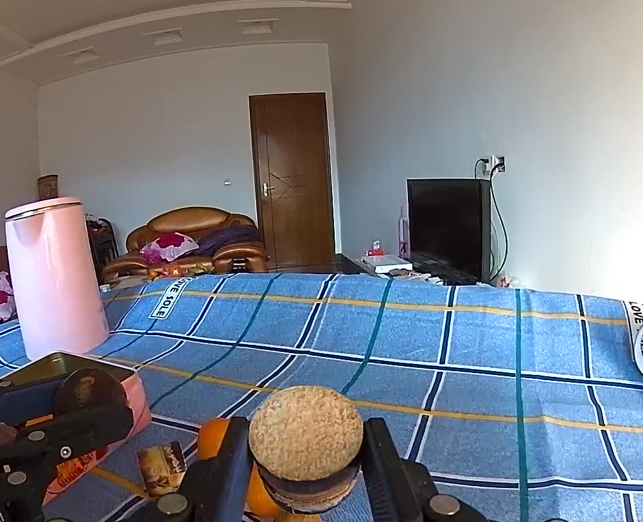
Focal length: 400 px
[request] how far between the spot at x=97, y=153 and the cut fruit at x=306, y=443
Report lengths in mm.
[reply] 4795
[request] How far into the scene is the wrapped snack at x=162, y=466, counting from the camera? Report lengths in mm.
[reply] 202
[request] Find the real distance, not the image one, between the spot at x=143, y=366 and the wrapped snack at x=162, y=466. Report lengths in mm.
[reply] 225
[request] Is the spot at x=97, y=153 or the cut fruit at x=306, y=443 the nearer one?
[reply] cut fruit at x=306, y=443
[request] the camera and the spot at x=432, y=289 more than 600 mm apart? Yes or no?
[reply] no
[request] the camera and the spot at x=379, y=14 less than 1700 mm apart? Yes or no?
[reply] no
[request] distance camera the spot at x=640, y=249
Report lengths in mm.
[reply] 922
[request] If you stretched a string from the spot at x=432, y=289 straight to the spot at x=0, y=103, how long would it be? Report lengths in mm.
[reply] 4618
